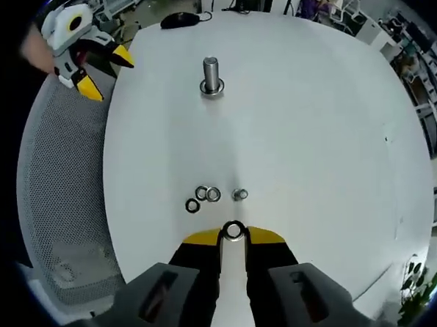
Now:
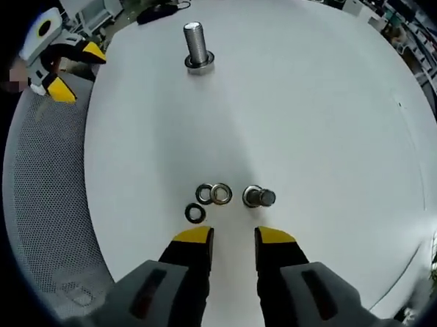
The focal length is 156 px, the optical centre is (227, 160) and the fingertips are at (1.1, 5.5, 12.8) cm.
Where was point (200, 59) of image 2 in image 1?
[213, 87]
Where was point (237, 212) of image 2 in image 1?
[223, 208]
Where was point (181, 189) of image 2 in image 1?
[184, 187]
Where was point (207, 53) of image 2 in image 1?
[219, 82]
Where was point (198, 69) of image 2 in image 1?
[210, 95]
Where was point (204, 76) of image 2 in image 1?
[214, 101]
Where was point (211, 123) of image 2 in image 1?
[213, 142]
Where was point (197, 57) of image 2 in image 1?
[211, 85]
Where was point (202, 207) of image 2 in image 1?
[198, 202]
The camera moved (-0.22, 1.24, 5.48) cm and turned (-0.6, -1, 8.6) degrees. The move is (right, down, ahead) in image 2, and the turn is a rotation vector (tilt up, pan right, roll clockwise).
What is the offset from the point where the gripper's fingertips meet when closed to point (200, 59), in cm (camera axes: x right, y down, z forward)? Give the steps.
In image 1: (213, 87)
Lens distortion: too large to triangulate
Depth ≈ 14.7 cm
Right of the camera ≈ -3.0 cm
Down from the camera ≈ -11.5 cm
From the fingertips = (right, down, depth) − fingertips = (-3.0, -11.5, 14.7) − (1.1, 5.5, 12.8) = (-4.1, -17.0, 1.9) cm
Is that point where the fingertips would close? no
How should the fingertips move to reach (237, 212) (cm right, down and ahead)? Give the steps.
In image 1: (223, 208)
Lens distortion: small
Corrected for the turn = (223, 208) rotated by (0.6, 1, -8.6) degrees = (233, 206)
Disparity in y = 206 − 212 = -6 px, too small to triangulate
Depth ≈ 13.4 cm
Right of the camera = (x − centre x) × depth ÷ focal length = (237 − 227) × 13.4 ÷ 156 = 0.9 cm
Down from the camera = (y − centre y) × depth ÷ focal length = (212 − 160) × 13.4 ÷ 156 = 4.5 cm
From the fingertips = (right, down, depth) − fingertips = (0.9, 4.5, 13.4) − (1.1, 5.5, 12.8) = (-0.2, -1.0, 0.6) cm
Is that point where the fingertips would close? maybe
